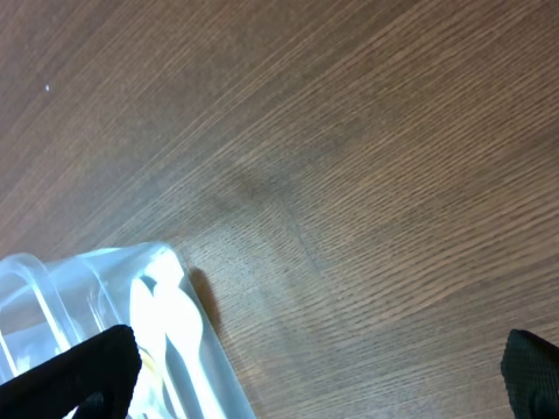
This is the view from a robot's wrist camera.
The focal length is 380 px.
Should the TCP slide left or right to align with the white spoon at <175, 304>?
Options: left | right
left
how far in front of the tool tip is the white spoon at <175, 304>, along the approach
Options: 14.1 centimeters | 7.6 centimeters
14.1 centimeters
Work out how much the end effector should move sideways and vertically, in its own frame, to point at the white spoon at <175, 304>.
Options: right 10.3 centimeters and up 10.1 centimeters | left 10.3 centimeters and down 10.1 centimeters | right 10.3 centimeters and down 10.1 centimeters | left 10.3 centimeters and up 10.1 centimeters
left 10.3 centimeters and down 10.1 centimeters
